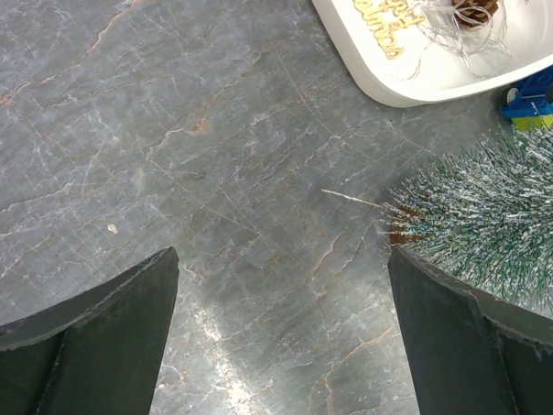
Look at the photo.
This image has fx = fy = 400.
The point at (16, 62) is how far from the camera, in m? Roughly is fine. 0.38 metres
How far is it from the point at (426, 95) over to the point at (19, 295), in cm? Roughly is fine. 39 centimetres
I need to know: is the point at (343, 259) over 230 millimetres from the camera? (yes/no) Yes
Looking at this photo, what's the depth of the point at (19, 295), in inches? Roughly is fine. 14 inches
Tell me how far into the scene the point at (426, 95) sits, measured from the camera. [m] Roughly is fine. 0.33 metres
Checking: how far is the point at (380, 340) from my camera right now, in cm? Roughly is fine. 38 centimetres
